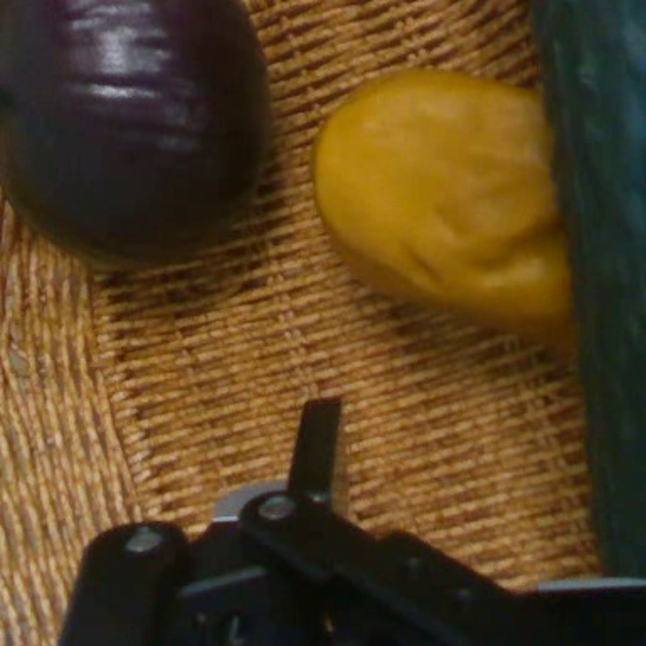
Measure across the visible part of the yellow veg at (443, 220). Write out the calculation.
True size ~ 5.1 cm
Edge pixels: (443, 71), (443, 308)
Size in the image = 308 - 71 = 237 px
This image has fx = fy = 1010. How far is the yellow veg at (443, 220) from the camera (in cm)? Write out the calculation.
Distance = focal length * true size / size in the image = 1010 * 5.1 / 237 = 21.7 cm
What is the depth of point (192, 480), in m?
0.284
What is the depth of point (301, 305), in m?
0.278
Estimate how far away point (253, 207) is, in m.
0.285
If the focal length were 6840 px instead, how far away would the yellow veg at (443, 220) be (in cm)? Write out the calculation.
Distance = focal length * true size / size in the image = 6840 * 5.1 / 237 = 147.2 cm
